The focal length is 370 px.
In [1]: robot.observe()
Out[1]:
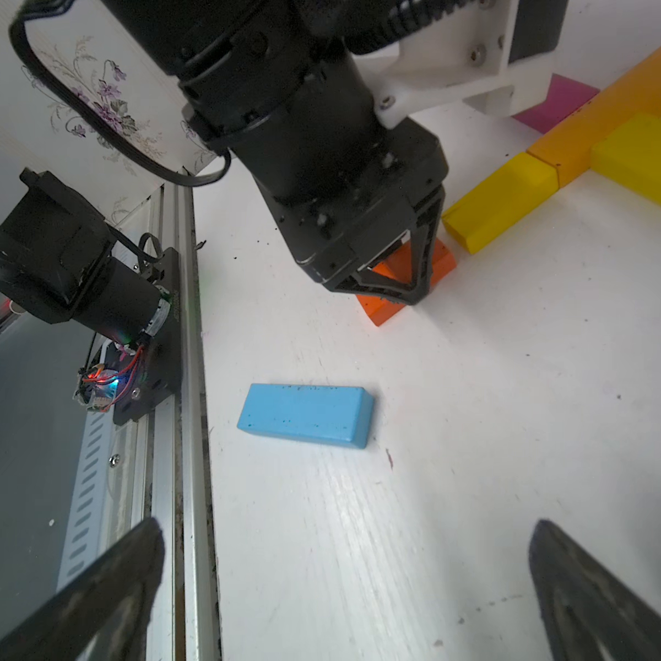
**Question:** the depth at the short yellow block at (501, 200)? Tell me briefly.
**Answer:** That's 217 millimeters.

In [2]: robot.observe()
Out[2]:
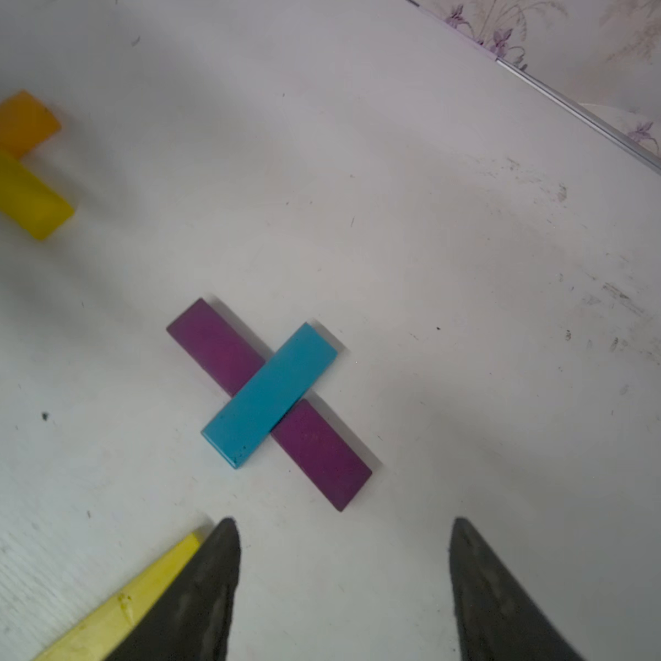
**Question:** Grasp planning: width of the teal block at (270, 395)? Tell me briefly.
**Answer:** I'd estimate 30 millimeters.

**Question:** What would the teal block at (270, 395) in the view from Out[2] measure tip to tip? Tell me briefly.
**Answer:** Roughly 89 millimeters.

